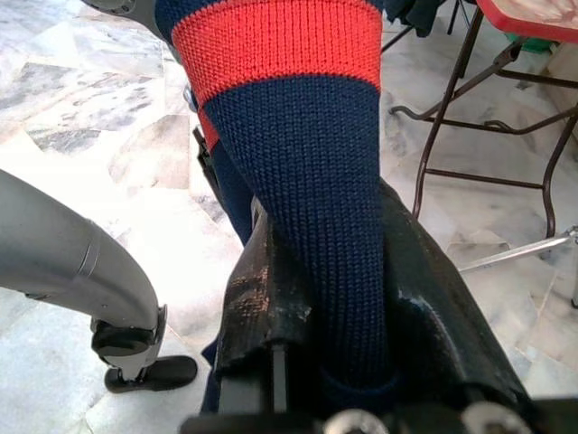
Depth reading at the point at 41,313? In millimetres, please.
~830 millimeters

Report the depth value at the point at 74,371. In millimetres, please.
~770 millimeters

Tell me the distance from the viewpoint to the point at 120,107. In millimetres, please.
~1216 millimeters

